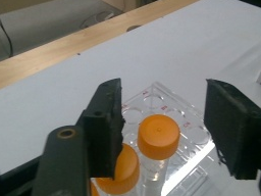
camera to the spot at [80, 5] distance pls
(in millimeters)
2213 millimeters
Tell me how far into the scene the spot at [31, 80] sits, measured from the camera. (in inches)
12.9 inches
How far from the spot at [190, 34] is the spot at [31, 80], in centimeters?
28.3 centimeters
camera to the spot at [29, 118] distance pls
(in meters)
0.276 meters
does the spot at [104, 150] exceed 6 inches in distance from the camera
no
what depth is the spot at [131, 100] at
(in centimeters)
19.3 centimeters
